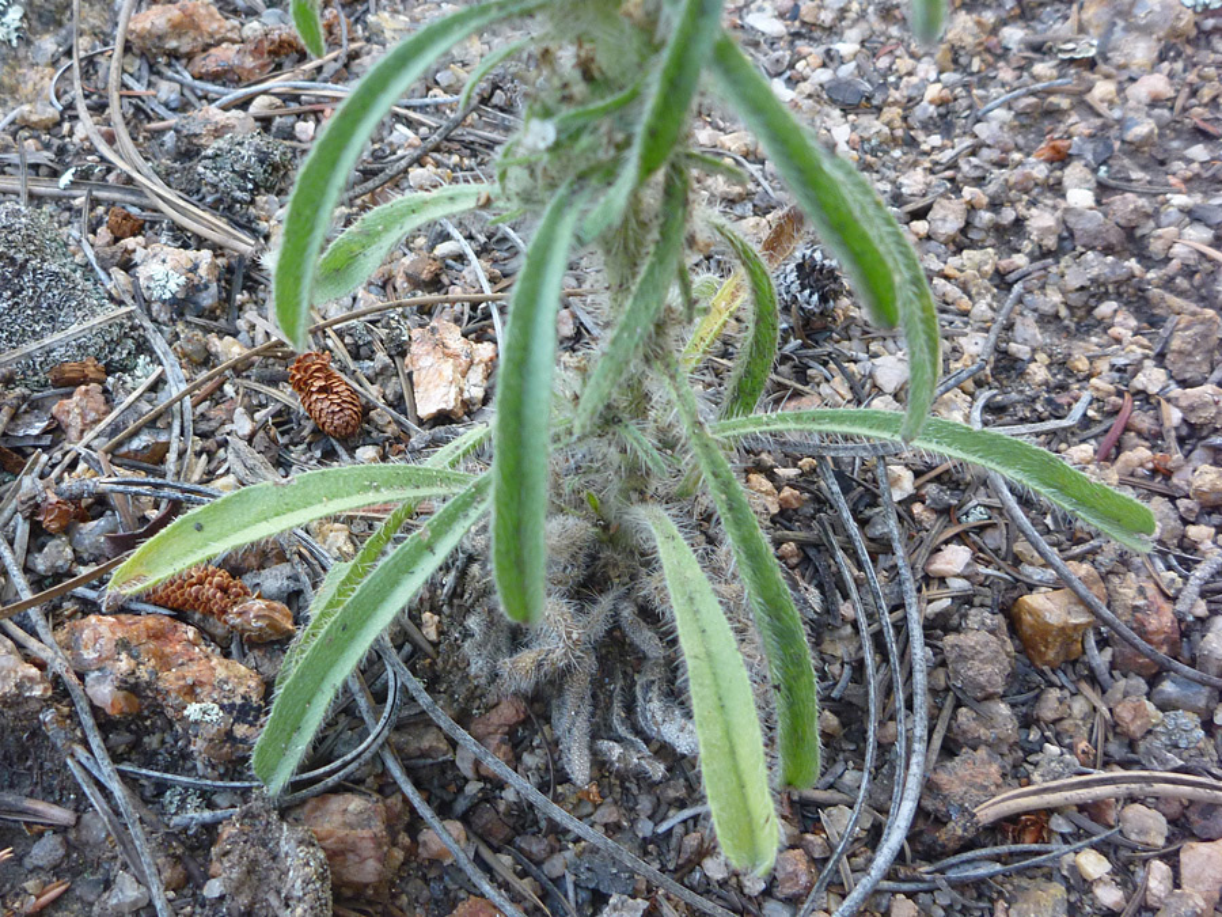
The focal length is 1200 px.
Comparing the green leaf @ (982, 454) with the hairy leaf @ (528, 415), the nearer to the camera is the hairy leaf.
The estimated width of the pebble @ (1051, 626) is 2.3 cm.
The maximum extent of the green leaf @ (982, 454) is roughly 11.9 cm.
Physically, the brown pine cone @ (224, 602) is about 4.0 cm in length.
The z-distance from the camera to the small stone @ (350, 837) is 30.3 cm.
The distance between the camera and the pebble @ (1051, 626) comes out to 34.8 cm.
